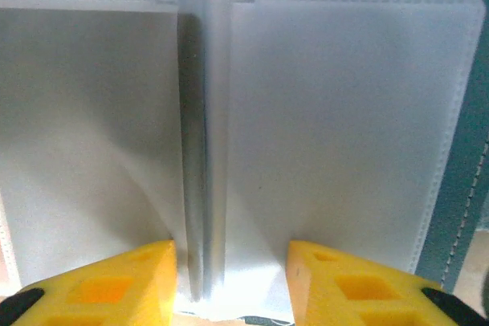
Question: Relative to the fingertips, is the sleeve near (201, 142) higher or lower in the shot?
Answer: higher

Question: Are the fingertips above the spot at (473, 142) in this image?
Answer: nope

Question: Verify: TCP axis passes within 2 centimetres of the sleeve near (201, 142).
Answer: nope

